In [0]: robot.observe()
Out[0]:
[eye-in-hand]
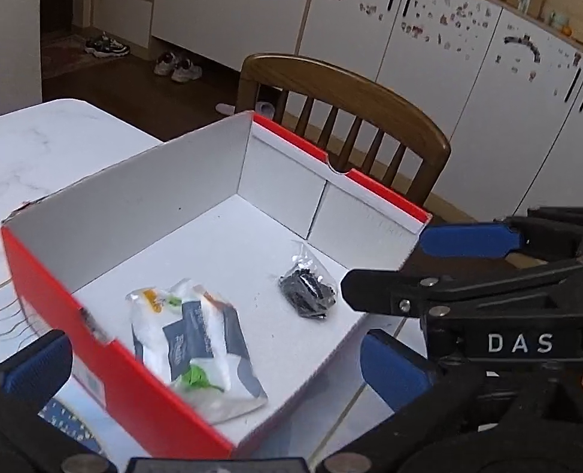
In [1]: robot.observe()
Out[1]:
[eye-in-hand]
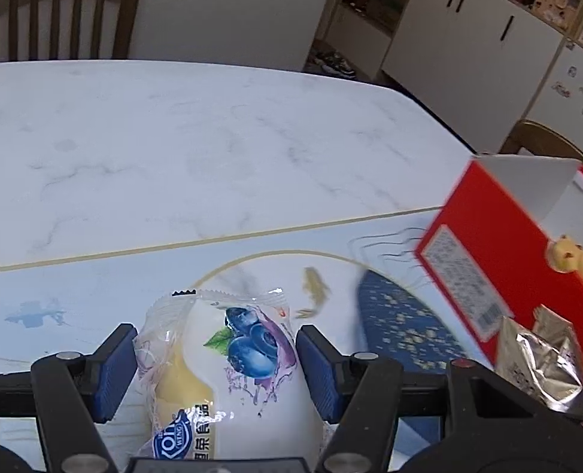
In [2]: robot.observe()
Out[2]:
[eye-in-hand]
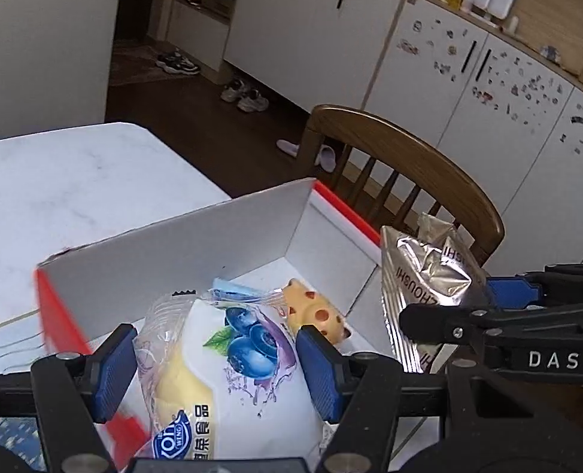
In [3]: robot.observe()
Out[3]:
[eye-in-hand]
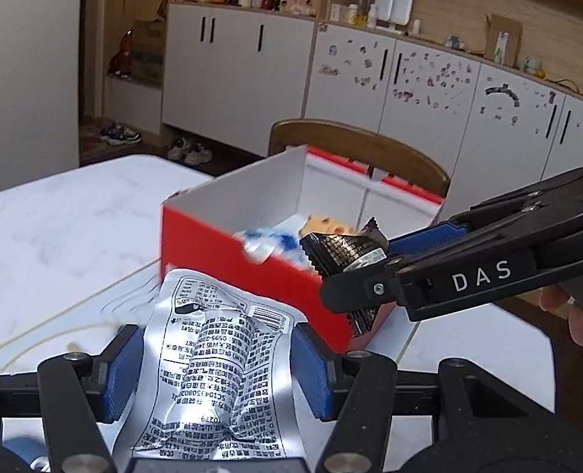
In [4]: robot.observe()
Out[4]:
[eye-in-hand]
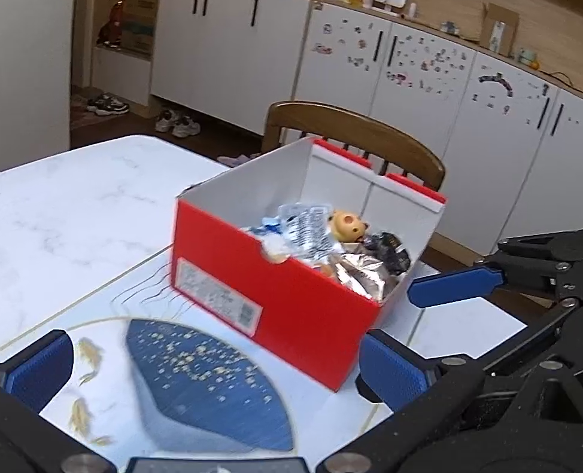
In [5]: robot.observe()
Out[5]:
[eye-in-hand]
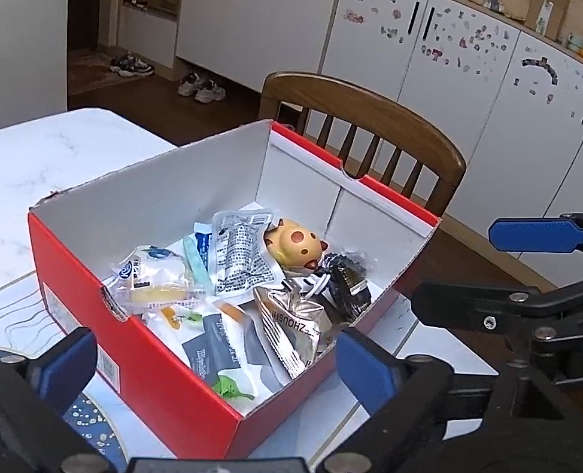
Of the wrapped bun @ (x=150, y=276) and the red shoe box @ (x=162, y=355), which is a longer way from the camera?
wrapped bun

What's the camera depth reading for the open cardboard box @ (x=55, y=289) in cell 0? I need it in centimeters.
23.2

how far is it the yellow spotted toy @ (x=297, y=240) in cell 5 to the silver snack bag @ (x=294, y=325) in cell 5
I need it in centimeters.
9.0

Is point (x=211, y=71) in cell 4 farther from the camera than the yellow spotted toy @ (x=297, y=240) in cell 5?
yep

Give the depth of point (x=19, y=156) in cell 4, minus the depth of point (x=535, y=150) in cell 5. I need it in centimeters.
-41.6

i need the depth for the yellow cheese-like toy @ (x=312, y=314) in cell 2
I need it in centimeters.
38.8

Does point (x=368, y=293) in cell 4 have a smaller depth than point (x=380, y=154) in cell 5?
yep

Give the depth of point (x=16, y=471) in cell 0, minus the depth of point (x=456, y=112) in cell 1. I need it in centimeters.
-224.3

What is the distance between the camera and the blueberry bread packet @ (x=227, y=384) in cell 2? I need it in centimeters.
12.3

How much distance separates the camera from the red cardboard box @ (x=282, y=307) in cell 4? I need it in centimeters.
39.1

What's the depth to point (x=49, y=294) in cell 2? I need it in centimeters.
24.6

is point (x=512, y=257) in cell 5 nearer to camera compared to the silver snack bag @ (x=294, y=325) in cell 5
nope

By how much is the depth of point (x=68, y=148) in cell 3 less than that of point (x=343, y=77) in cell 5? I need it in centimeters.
65.6

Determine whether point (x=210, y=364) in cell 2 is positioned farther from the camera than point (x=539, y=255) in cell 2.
nope

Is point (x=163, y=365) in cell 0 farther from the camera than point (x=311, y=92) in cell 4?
nope

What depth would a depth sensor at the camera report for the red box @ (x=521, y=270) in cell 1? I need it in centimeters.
31.1

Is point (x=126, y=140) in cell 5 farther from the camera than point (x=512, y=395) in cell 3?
yep

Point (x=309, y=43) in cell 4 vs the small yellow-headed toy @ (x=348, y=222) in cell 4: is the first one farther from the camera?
yep

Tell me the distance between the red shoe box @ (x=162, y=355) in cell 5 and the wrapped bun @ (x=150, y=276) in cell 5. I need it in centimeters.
11.8

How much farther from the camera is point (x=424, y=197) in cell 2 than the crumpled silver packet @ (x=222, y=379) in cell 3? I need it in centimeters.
181.0

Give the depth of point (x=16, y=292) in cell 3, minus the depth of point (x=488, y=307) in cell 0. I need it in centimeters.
27.5

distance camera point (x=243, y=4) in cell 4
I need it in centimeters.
215.8

